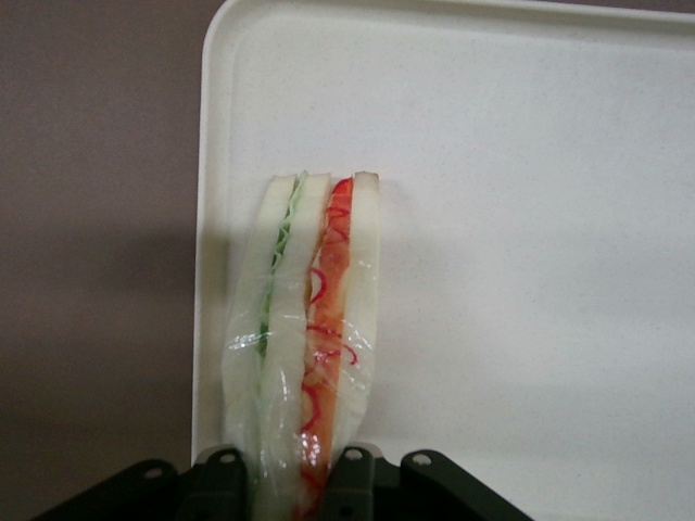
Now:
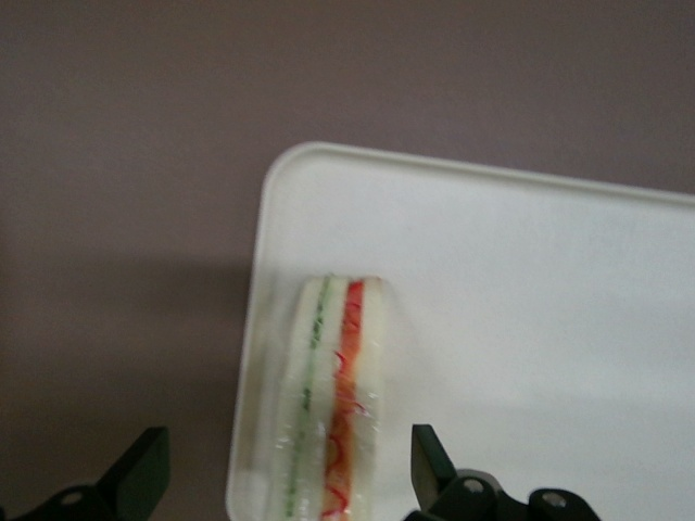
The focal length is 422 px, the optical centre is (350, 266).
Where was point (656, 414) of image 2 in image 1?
out of view
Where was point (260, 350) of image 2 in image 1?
[214, 282]
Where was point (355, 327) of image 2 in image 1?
[341, 236]
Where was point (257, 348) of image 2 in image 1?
[211, 281]
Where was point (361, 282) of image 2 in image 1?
[346, 181]
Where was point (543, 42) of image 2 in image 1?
out of view
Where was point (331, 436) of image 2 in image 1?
[305, 388]
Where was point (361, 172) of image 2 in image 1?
[338, 23]
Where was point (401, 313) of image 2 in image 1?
[402, 223]
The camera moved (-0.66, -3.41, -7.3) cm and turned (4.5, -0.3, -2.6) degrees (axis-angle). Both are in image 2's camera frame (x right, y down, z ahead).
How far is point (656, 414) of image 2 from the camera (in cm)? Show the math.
In image 1: out of view, so can't triangulate
Depth by eye ≈ 27.6 cm
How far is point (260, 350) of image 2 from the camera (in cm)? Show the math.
In image 1: (214, 282)
Lens distortion: small
Without the rotation = (214, 282) rotated by (-4.5, 0.3, 2.6) degrees = (214, 309)
Shift in x = 214 - 260 = -46 px
Pixels from centre = 214 - 350 = -136 px
Depth = (focal length · move right - pixels from centre · move ahead) / shift = (422 · (-0.66) - (-136) · (-7.3)) / (-46) = (-278.52 - 992.8) / (-46) = -1271.32 / (-46) = 27.6 cm
